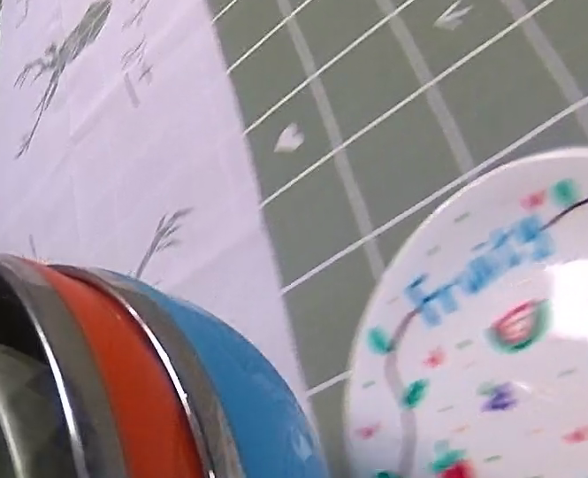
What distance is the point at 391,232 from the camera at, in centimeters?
26.1 centimeters.
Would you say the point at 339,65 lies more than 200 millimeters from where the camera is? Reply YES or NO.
YES.
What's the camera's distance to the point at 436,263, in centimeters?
21.4 centimeters.
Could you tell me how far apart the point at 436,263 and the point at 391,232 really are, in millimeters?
49 millimeters.
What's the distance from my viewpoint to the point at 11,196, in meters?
0.533 meters.
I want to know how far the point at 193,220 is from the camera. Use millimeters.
349 millimeters.
